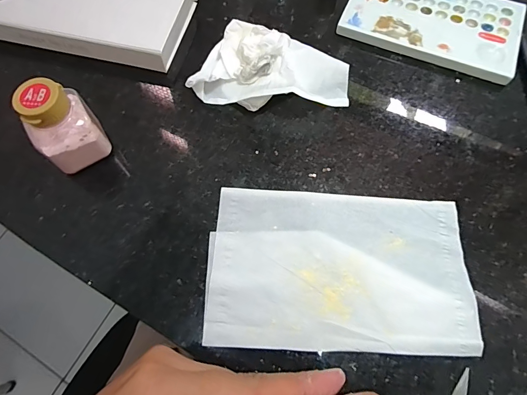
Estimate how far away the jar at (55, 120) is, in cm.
26.1
